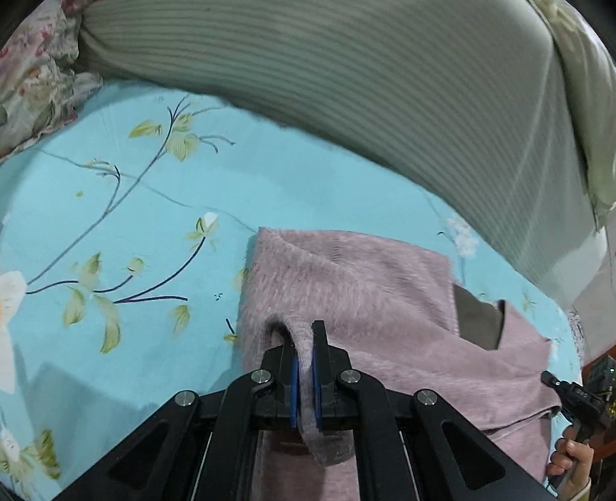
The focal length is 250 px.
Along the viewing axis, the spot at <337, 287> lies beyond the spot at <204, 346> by 0.038 metres.
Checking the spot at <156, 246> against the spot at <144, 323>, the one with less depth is the spot at <144, 323>.
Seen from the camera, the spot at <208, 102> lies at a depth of 0.240 metres.
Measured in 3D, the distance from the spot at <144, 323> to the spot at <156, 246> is 0.055 metres.
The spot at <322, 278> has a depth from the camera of 0.171 metres.
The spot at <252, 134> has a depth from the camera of 0.242 metres.
